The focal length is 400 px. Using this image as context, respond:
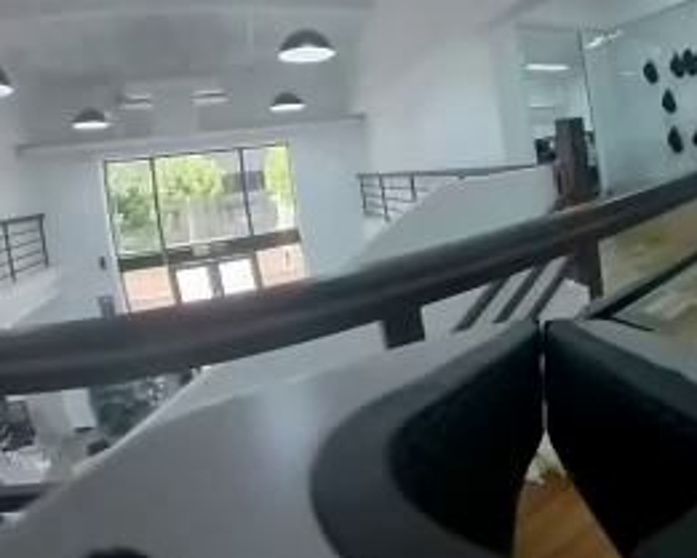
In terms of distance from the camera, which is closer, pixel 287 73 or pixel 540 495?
pixel 540 495

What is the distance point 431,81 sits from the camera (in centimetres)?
406.4

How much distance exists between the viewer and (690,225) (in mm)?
2737

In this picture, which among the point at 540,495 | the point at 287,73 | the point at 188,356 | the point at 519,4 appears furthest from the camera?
the point at 287,73

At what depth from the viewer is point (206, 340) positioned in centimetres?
57.6

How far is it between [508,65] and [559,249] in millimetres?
3086

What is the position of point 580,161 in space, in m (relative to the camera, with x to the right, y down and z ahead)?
(1.405, -0.673, 2.157)

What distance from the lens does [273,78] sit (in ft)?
19.246

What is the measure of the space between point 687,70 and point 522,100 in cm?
171.0

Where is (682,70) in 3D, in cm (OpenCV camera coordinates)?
(299.6, -178.8, 248.5)

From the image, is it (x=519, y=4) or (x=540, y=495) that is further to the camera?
(x=519, y=4)

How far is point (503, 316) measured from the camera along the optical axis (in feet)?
7.580

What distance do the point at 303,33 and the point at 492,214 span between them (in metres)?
2.564

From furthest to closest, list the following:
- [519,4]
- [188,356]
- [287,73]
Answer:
[287,73]
[519,4]
[188,356]

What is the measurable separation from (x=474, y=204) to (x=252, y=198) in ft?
17.049

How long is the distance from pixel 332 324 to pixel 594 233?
0.500 m

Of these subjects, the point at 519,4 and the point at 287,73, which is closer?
the point at 519,4

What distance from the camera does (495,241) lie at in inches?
25.56

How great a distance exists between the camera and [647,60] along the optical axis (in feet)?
9.214

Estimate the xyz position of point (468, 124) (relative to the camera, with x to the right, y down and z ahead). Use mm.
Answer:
(1080, -1448, 3582)

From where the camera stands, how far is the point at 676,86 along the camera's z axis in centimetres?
261.6

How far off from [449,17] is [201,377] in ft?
10.710

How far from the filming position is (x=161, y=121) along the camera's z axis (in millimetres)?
5748
